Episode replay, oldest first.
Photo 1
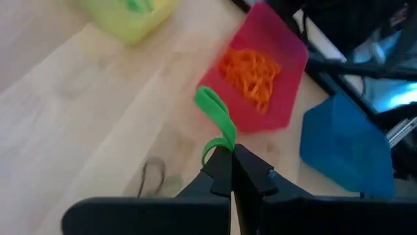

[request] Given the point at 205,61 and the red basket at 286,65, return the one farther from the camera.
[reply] the red basket at 286,65
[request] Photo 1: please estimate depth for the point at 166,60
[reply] 29 centimetres
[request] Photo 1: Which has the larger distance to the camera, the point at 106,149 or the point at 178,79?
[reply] the point at 178,79
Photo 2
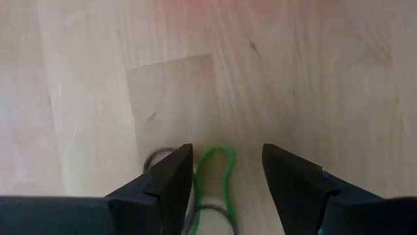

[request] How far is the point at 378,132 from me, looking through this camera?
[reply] 11 centimetres
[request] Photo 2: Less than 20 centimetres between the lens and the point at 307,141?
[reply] yes
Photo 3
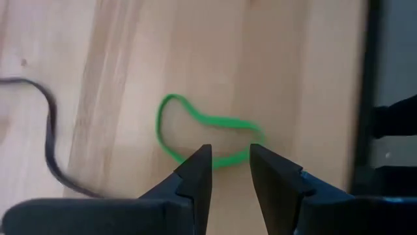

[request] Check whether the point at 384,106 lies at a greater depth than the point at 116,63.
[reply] yes
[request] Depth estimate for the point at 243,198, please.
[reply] 14 centimetres
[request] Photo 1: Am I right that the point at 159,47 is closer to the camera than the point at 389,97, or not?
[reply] yes
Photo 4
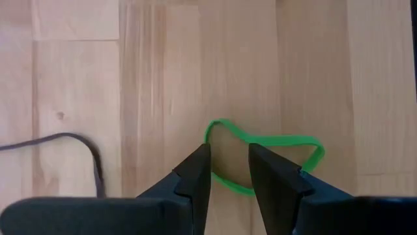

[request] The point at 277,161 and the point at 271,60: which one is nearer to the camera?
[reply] the point at 277,161
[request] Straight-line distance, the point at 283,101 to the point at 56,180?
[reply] 14 centimetres
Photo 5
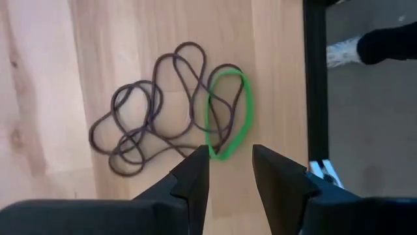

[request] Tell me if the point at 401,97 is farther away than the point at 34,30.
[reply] yes
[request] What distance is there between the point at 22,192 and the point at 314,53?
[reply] 27 centimetres
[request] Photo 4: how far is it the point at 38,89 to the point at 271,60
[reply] 13 centimetres
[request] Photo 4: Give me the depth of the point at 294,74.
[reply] 13 centimetres
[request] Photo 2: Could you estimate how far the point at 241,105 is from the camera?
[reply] 11 centimetres
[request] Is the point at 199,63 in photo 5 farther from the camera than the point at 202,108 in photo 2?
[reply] yes
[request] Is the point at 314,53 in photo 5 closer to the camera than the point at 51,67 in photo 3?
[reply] no
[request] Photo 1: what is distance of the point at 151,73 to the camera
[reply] 27 centimetres
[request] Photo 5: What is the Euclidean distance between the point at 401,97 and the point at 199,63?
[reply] 123 centimetres
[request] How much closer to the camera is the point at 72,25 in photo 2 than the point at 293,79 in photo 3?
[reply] 3 centimetres
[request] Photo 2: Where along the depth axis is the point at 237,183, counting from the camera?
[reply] 11 centimetres
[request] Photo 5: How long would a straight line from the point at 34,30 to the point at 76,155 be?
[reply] 10 centimetres
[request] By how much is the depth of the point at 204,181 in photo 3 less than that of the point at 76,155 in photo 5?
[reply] 9 centimetres
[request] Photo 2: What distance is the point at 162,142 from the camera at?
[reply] 12 centimetres
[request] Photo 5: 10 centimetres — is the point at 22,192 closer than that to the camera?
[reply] no
